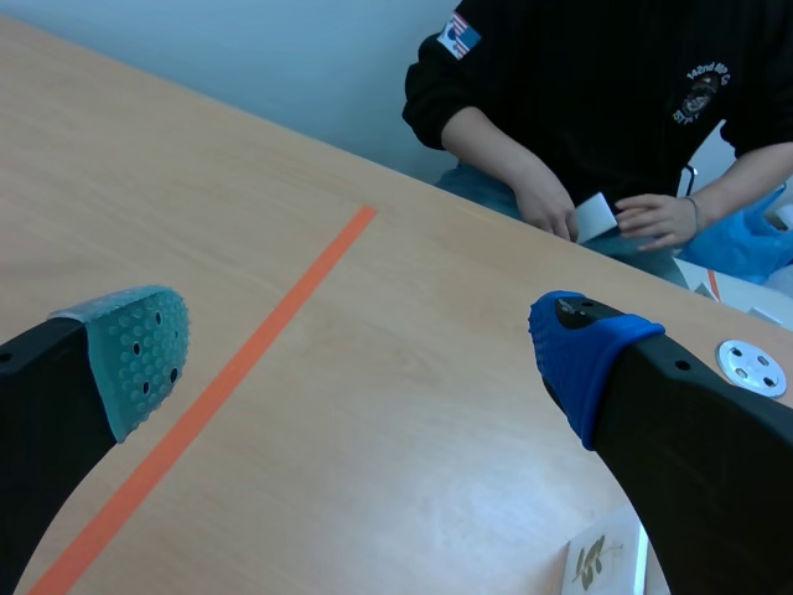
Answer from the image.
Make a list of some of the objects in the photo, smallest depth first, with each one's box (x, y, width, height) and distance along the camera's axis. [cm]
1. orange tape strip: [28, 206, 347, 389]; 29.9 cm
2. round metal disc: [716, 340, 71, 59]; 52.4 cm
3. blue plastic bag: [678, 186, 115, 98]; 153.8 cm

